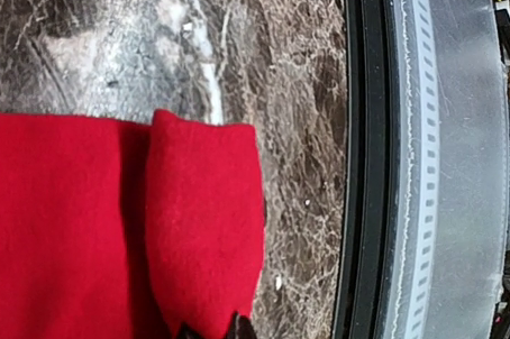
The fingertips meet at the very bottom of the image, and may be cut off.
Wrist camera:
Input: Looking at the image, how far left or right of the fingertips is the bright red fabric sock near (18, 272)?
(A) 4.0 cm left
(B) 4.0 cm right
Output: (A) 4.0 cm left
